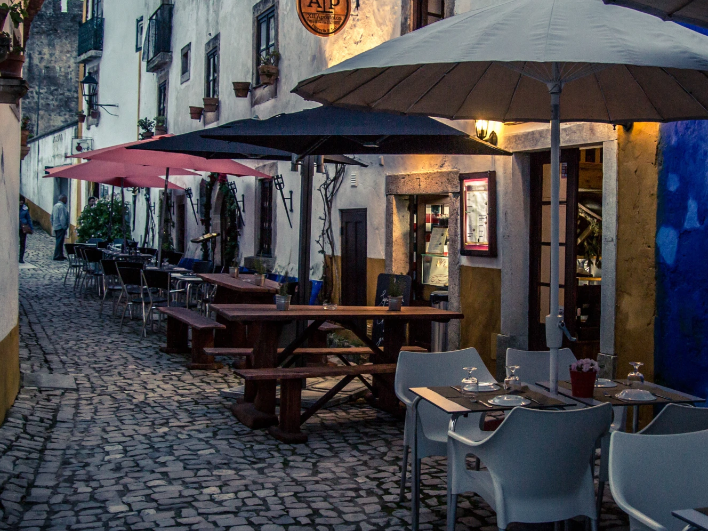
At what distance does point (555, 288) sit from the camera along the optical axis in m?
4.22

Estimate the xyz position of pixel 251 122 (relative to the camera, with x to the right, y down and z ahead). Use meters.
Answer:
(-0.84, -1.19, 6.76)

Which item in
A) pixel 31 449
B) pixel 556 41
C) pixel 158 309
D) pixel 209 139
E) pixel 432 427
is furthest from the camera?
pixel 158 309

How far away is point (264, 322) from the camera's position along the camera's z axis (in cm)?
681

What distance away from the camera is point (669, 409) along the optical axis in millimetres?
3458

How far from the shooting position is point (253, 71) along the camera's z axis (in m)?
14.7

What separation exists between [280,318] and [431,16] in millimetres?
4701

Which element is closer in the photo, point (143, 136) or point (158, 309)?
point (158, 309)

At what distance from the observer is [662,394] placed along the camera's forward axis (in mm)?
4285

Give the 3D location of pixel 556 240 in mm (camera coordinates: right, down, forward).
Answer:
(1084, -135, 4230)

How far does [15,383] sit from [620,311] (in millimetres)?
5432

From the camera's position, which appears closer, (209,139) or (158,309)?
(209,139)

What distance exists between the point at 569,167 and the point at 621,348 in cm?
182

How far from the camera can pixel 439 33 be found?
3.76 m

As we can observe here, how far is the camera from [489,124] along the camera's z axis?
7869 millimetres

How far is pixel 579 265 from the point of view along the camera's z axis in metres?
7.54

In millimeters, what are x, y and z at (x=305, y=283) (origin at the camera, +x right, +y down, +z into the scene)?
(-454, 174, 7890)

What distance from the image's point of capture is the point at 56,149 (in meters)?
32.5

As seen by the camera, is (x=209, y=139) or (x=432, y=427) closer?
(x=432, y=427)

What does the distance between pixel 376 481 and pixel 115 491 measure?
159 centimetres

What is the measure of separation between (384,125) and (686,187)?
2.39 metres

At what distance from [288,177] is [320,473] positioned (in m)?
8.31

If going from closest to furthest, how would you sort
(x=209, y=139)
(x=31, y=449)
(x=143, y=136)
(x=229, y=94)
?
(x=31, y=449)
(x=209, y=139)
(x=229, y=94)
(x=143, y=136)
